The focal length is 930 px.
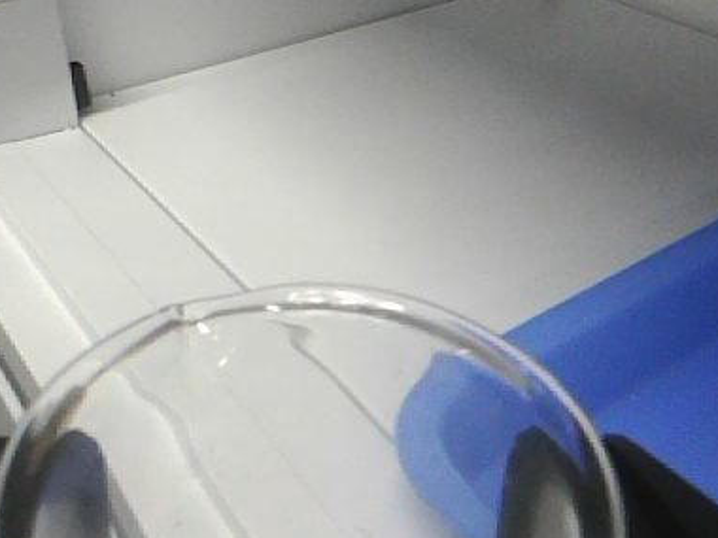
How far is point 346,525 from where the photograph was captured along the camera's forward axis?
10.35 inches

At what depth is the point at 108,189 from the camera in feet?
1.375

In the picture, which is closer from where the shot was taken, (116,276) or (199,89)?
(116,276)

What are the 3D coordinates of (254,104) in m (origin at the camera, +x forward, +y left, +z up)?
(0.493, 0.056, 0.088)

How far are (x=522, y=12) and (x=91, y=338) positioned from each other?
0.380 m

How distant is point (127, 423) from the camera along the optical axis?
117 millimetres

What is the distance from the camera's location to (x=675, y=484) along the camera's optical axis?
10.0 cm

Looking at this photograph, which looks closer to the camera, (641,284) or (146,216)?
(641,284)

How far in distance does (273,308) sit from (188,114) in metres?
0.375

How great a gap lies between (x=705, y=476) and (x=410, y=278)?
130mm

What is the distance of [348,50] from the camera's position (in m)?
0.551

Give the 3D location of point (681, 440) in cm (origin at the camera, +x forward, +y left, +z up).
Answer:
(30.3, -10.1, -5.4)

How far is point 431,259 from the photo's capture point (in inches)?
15.07

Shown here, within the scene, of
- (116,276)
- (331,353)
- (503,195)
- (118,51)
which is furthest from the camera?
(118,51)

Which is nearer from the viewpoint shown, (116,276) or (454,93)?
(116,276)

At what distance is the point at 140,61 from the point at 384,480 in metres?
0.314

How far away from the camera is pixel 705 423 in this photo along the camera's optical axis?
1.013 ft

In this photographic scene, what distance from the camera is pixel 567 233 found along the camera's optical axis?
1.305 feet

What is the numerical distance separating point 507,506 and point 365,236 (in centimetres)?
28.2

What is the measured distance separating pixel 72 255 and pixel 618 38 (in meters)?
0.355

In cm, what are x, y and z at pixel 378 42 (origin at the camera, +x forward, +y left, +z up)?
(55.9, -1.2, 13.6)

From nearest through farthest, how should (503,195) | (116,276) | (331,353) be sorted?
(331,353)
(116,276)
(503,195)

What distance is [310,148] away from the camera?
457mm
